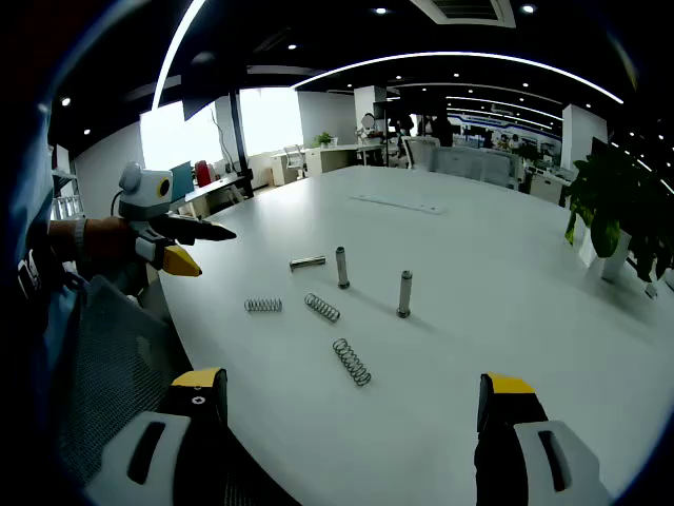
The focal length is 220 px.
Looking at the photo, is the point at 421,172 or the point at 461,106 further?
the point at 461,106

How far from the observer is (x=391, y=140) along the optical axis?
3.385 metres

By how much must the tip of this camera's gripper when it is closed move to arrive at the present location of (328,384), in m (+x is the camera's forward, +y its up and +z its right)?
(0.064, -0.047, -0.021)

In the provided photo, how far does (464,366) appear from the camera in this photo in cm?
18.4

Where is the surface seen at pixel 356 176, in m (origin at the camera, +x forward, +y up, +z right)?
(0.971, 0.422, 0.048)

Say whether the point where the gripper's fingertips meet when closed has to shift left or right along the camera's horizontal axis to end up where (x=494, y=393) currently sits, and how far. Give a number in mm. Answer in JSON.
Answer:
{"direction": "right", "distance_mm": 59}

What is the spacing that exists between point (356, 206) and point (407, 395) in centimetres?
51.7

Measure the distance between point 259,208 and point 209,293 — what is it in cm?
44.9

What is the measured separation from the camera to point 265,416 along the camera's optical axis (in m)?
0.160

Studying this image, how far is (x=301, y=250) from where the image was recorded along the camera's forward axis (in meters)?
0.413

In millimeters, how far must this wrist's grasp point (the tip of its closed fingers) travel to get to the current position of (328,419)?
77

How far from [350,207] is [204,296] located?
42.7 centimetres

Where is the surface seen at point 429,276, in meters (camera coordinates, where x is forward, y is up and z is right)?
(0.311, -0.012, 0.121)

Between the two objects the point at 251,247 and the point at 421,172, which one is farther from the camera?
the point at 421,172

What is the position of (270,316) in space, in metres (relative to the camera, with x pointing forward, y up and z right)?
(0.270, -0.062, -0.097)

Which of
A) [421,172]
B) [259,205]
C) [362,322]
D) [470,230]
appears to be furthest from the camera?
[421,172]

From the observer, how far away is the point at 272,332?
24.8cm

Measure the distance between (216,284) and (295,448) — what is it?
303 mm

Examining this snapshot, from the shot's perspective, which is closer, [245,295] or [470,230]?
[245,295]

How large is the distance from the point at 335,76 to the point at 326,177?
468.8 centimetres

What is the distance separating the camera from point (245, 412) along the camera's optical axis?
0.531 feet

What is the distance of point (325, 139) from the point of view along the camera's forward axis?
3.662 meters

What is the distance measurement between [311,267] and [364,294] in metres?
0.112

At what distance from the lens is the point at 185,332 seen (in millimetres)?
248

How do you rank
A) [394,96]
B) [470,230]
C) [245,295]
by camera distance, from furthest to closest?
1. [394,96]
2. [470,230]
3. [245,295]

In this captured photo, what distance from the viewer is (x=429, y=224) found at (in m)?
0.466

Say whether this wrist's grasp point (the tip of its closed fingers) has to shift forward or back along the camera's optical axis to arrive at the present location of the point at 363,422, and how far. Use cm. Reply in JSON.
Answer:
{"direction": "forward", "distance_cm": 2.9}
